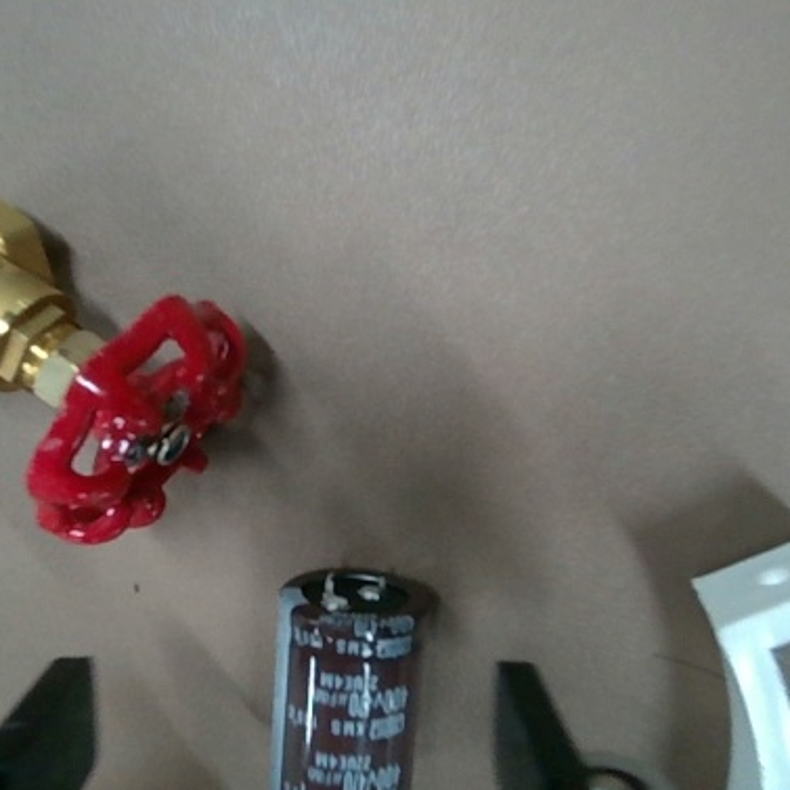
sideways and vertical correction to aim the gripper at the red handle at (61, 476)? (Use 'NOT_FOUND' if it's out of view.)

4 cm left / 5 cm up

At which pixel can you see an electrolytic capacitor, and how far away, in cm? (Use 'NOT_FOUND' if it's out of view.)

(342, 698), 15 cm

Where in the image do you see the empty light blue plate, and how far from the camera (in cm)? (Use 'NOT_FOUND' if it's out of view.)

NOT_FOUND

